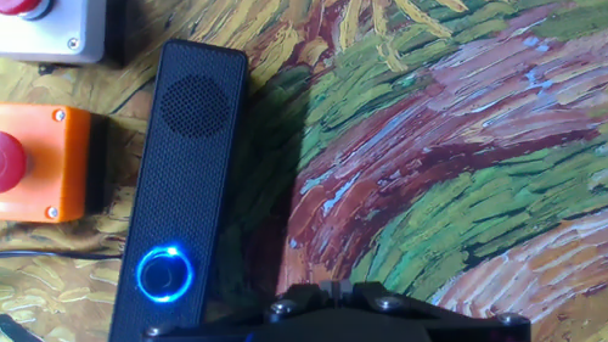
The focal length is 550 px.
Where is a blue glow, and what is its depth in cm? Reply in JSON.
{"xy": [165, 251], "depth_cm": 36.5}
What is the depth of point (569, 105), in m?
0.42
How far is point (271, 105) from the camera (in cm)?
42.6
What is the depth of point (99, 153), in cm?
41.1
